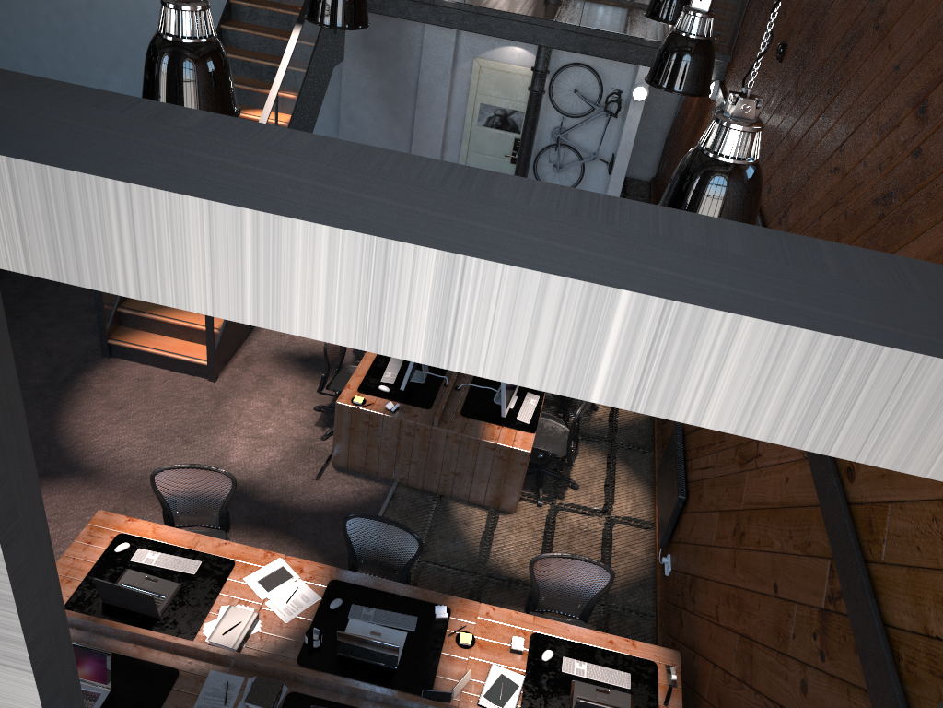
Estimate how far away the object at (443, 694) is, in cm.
492.7
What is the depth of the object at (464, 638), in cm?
527.6
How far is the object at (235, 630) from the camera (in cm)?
508.9
